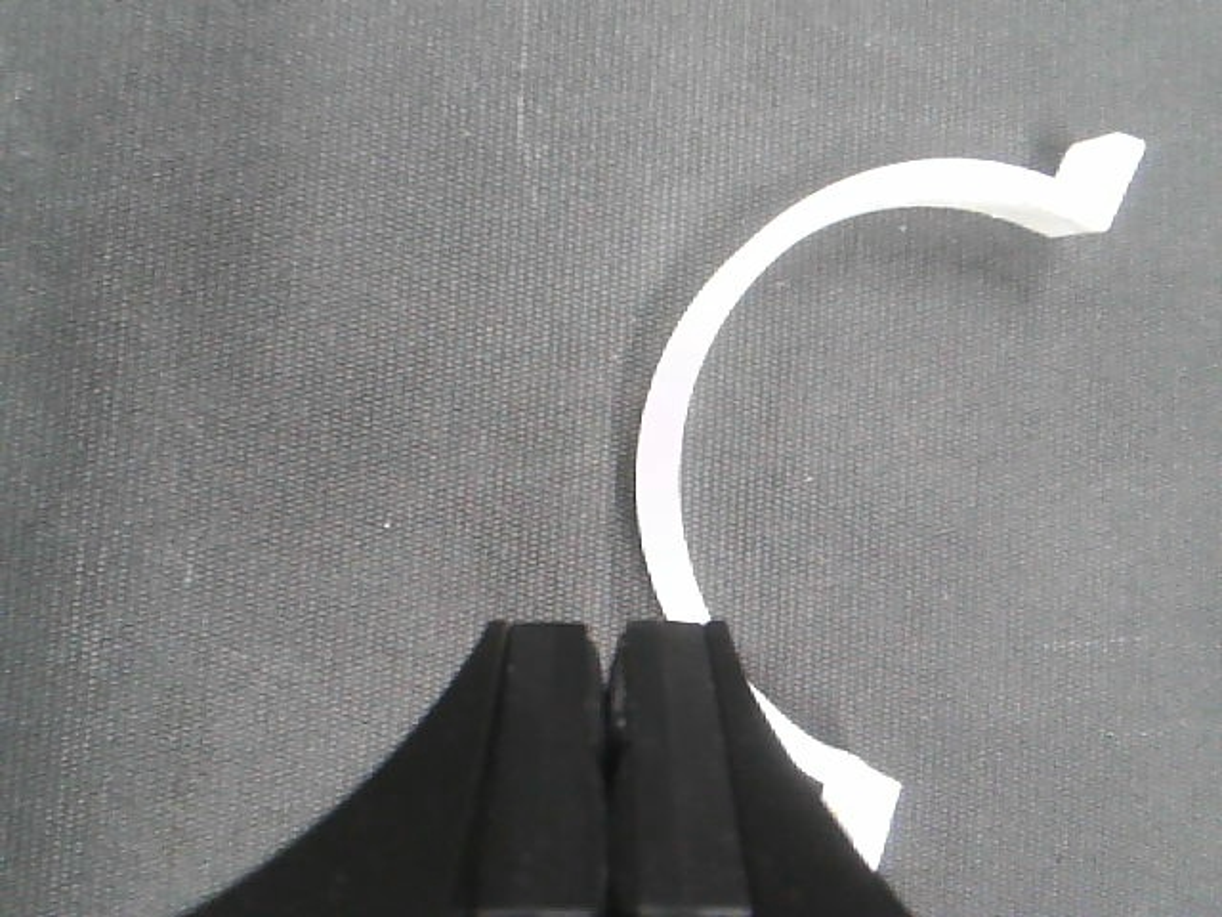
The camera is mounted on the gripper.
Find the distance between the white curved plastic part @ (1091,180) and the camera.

24.0 centimeters.

